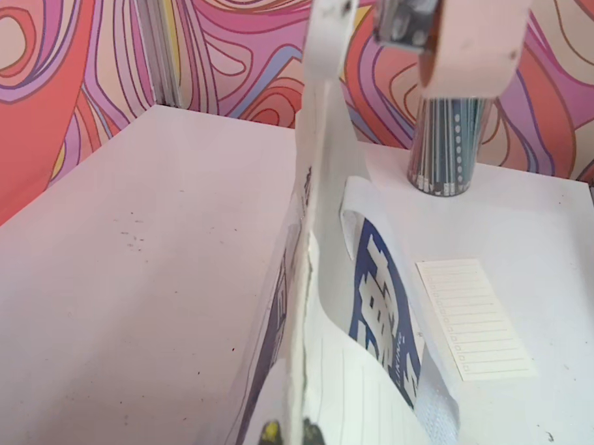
(1) Please tell me how long the white receipt at (488,350) is. (in cm) A rough figure will do. Digits only.
Solution: 13
